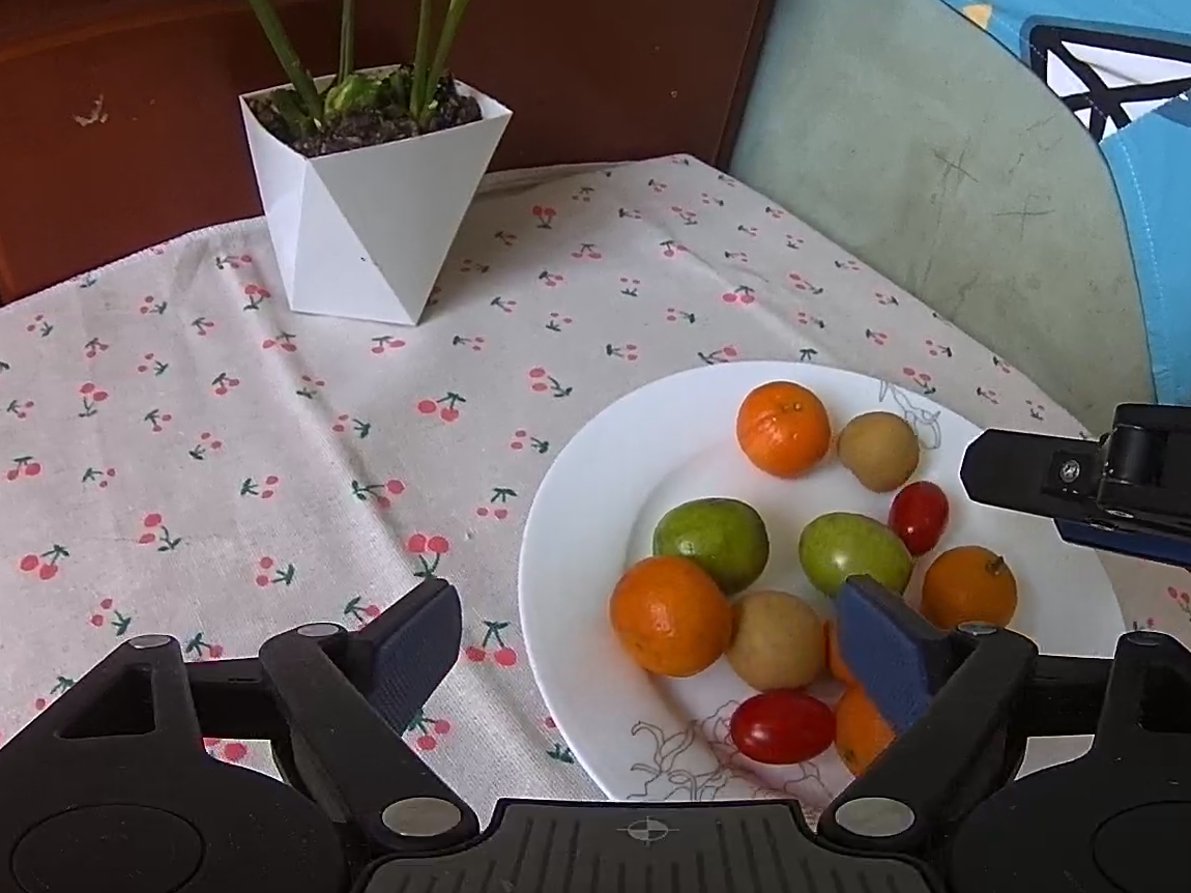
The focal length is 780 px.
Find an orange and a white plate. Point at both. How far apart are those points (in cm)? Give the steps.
Orange: at (667, 615), depth ≈ 18.7 cm
White plate: at (580, 518), depth ≈ 23.1 cm
Gap across the image ≈ 3.1 cm
Depth gap = 23.1 − 18.7 = 4.4 cm
Total distance = √(gap across the image² + depth gap²) = √(3.1² + 4.4²) = 5.4 cm
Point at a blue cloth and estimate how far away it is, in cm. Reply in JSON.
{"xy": [1012, 33], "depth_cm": 33.2}
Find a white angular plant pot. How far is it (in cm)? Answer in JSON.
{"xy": [376, 207], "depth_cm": 25.7}
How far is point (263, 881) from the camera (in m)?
0.048
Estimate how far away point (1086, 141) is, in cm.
32.5
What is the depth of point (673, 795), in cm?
17.1
